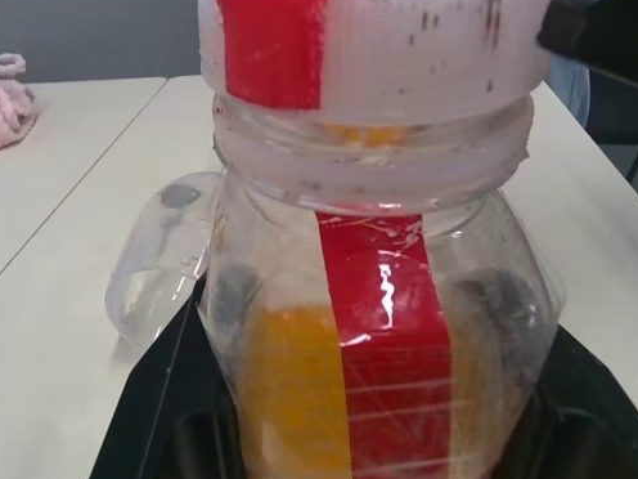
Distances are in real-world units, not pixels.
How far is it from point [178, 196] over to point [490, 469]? 8 inches
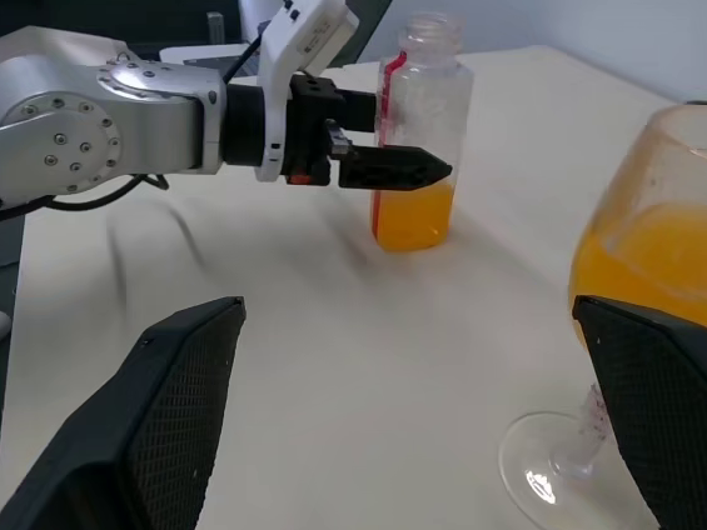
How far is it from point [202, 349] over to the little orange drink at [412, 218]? 11 inches
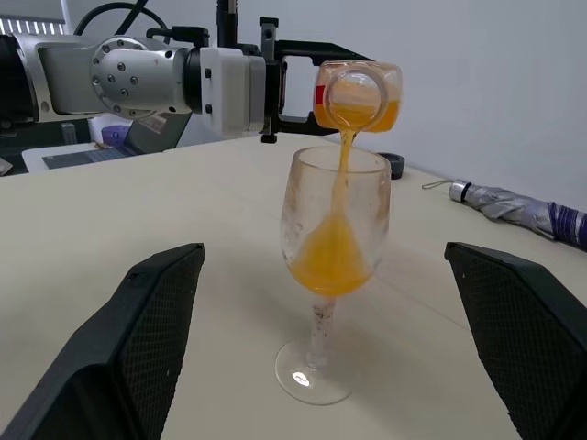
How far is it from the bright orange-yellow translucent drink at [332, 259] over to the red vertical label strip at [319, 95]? 4 inches
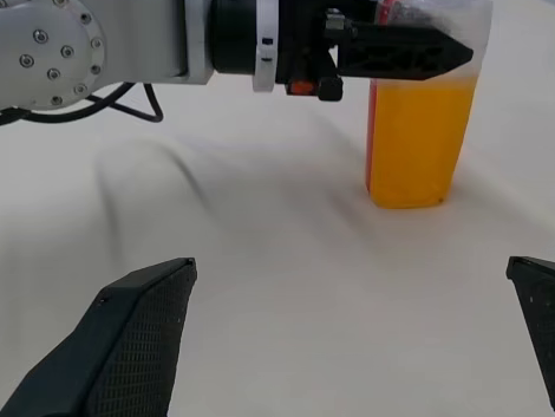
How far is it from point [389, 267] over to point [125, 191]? 8 inches
